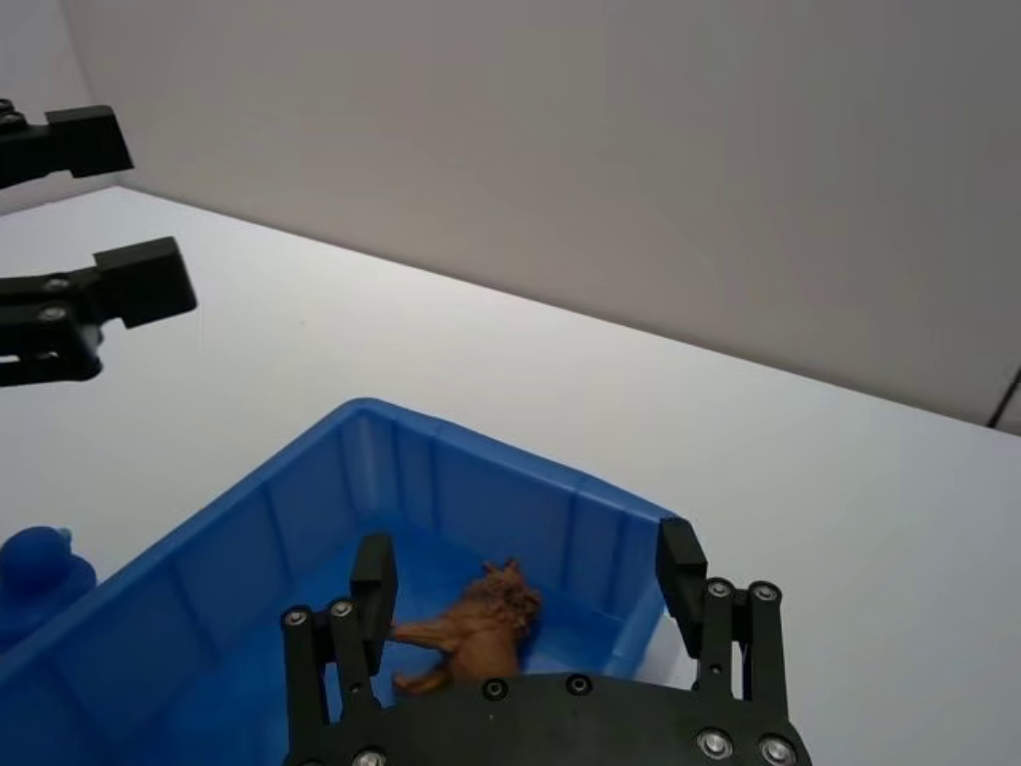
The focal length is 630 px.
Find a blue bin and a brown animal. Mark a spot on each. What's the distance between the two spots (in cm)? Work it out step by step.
Blue bin: pixel (161, 669), depth ≈ 24.5 cm
Brown animal: pixel (480, 631), depth ≈ 26.0 cm
Difference across the image ≈ 12.5 cm
Depth difference = 26.0 − 24.5 = 1.5 cm
Distance = √(difference across the image² + depth difference²) = √(12.5² + 1.5²) = 12.6 cm
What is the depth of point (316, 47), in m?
0.557
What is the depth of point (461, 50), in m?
0.495
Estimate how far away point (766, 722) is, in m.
0.103
